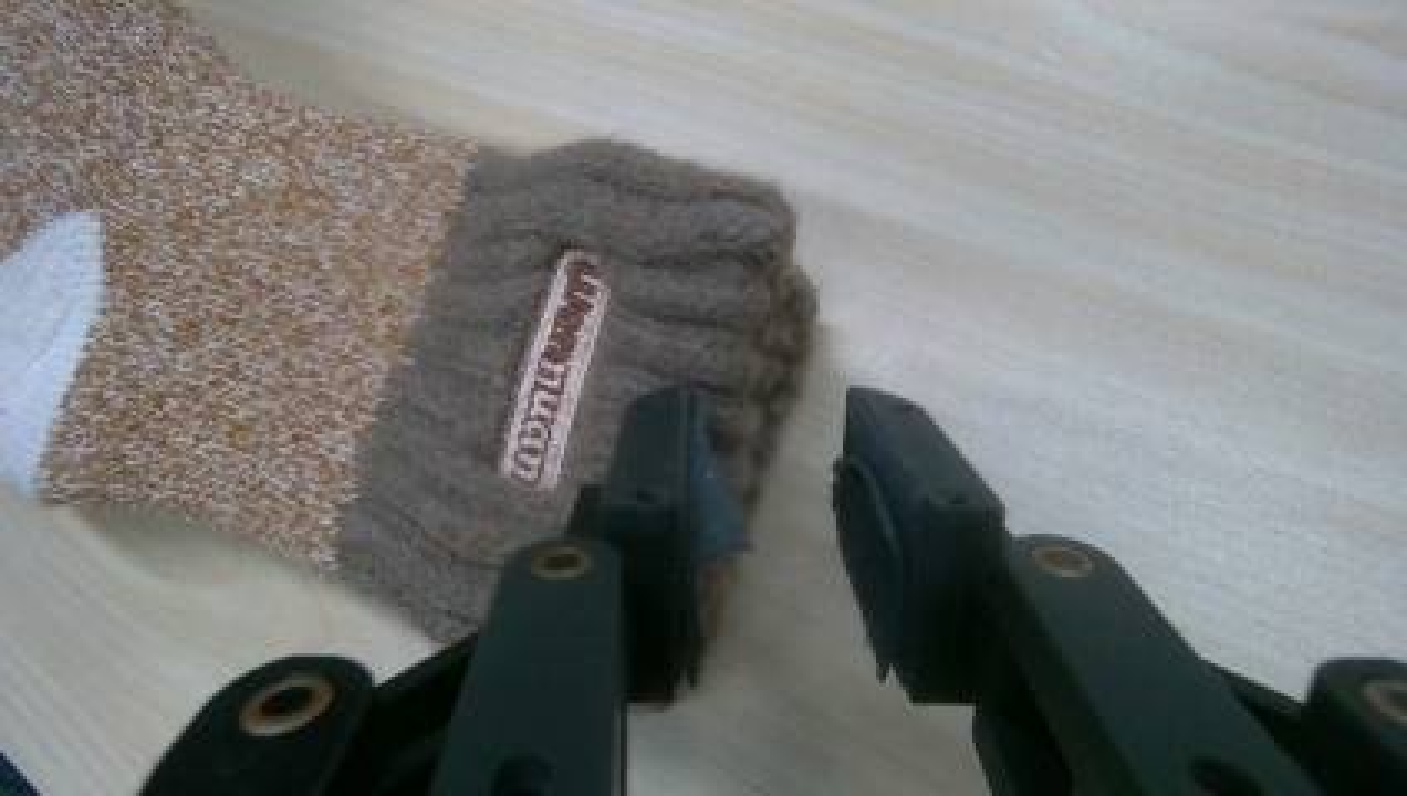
The span of the small woven label at column 555, row 363 along its longest direction is forty-one millimetres.
The darker ribbed cuff at column 648, row 263 has a depth from the camera of one hundred sixteen millimetres.
The camera is separated from the small woven label at column 555, row 363 by one hundred sixteen millimetres.
